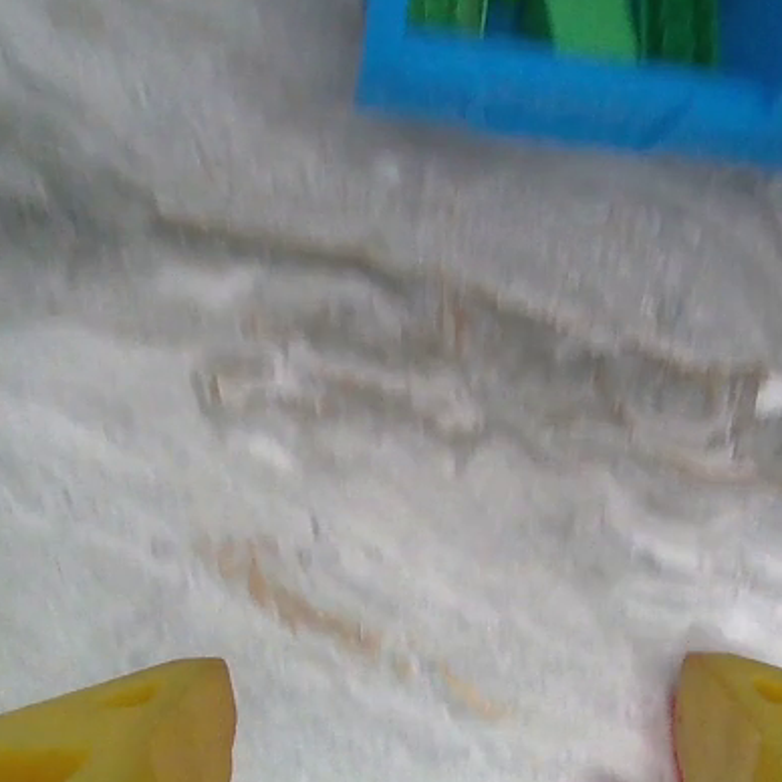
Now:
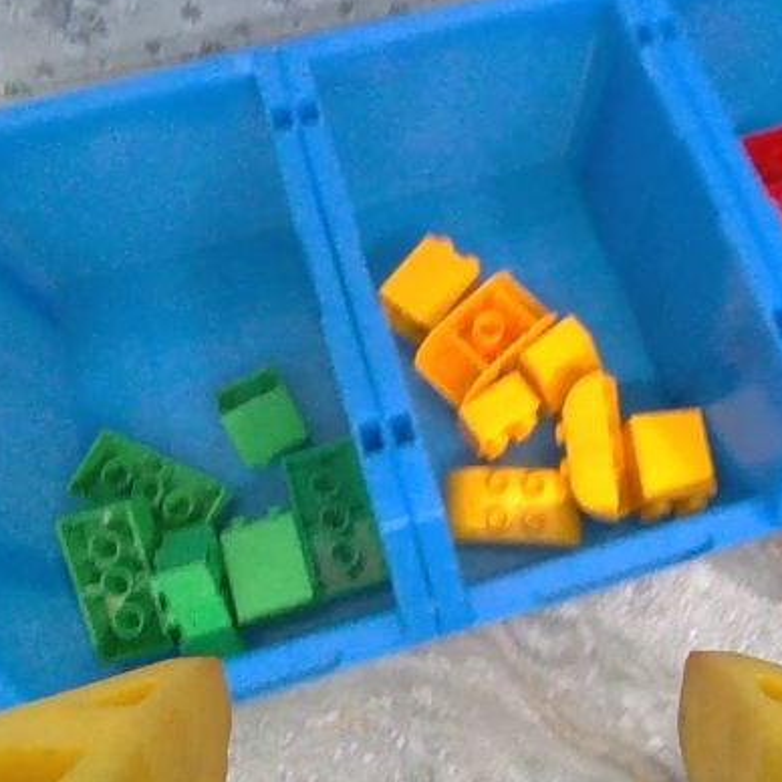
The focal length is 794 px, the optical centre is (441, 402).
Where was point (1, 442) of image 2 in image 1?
out of view
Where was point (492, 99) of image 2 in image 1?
out of view
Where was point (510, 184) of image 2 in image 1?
out of view
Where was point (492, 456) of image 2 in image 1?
out of view
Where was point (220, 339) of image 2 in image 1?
out of view
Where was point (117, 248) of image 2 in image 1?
out of view
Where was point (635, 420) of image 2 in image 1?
out of view
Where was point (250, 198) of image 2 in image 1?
out of view
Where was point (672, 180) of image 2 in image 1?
out of view
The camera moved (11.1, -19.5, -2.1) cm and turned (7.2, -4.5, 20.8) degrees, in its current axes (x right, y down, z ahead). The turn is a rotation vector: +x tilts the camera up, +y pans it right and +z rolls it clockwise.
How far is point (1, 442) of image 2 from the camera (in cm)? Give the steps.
Same point in image 1: out of view, so can't triangulate
Depth ~ 30.0 cm
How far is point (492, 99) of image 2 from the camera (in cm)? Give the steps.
Same point in image 1: out of view, so can't triangulate
Depth ~ 36.5 cm
